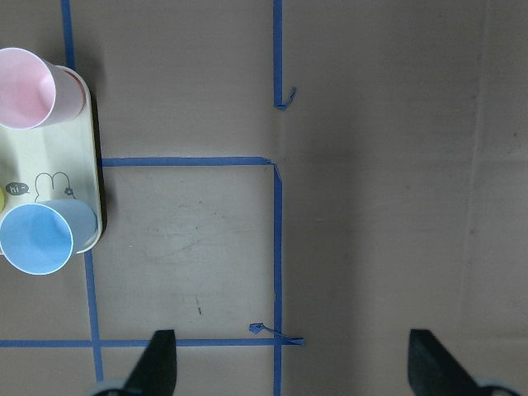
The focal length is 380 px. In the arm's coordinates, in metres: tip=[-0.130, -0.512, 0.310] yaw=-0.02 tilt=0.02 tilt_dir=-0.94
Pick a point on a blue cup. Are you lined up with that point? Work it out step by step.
Blue cup: pixel (42, 236)
Where the gripper would land: (274, 212)
Error right in the picture ≈ -0.274 m
Error up in the picture ≈ -0.017 m
Picture right, in the arm's axes = (cos(yaw), sin(yaw)) = (cos(-0.02), sin(-0.02)) = (1.000, -0.020)
Picture up, in the arm's axes = (-sin(yaw), cos(yaw)) = (0.020, 1.000)
Move = error right × picture right + error up × picture up = -0.274 × (1.000, -0.020) + (-0.017) × (0.020, 1.000) = (-0.274, -0.012) m
Goal = tip + move = (-0.130, -0.512) + (-0.274, -0.012) = (-0.404, -0.524) m
Length of the move = √((-0.274)² + (-0.012)²) = 0.274 m
Lined up (within 0.02 m)? 0.274 ≥ 0.02, so no
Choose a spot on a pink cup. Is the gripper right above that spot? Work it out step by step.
Pink cup: pixel (28, 87)
Where the gripper would land: (274, 212)
Error right in the picture ≈ -0.279 m
Error up in the picture ≈ 0.154 m
Picture right, in the arm's axes = (cos(yaw), sin(yaw)) = (cos(-0.02), sin(-0.02)) = (1.000, -0.020)
Picture up, in the arm's axes = (-sin(yaw), cos(yaw)) = (0.020, 1.000)
Move = error right × picture right + error up × picture up = -0.279 × (1.000, -0.020) + 0.154 × (0.020, 1.000) = (-0.276, 0.160) m
Goal = tip + move = (-0.130, -0.512) + (-0.276, 0.160) = (-0.406, -0.352) m
Length of the move = √((-0.276)² + 0.160²) = 0.319 m
Lined up (within 0.02 m)? 0.319 ≥ 0.02, so no
